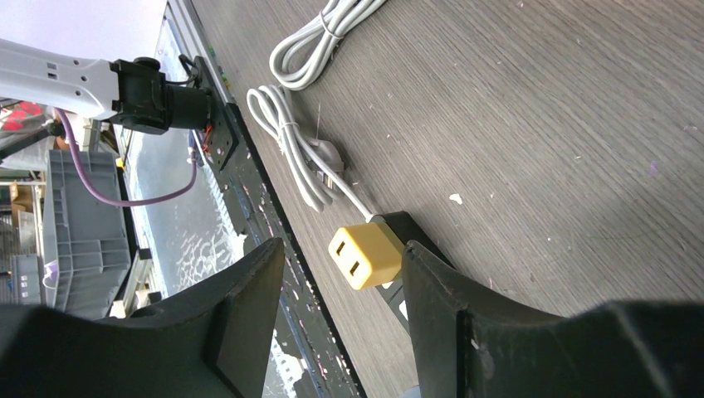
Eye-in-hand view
What lateral offset separates the yellow plug located at (366, 256) from the gripper's fingertips in cm? right 1.5
Tell me the distance from the viewpoint to the yellow plug located at (366, 256). I need it in cm. 23.1
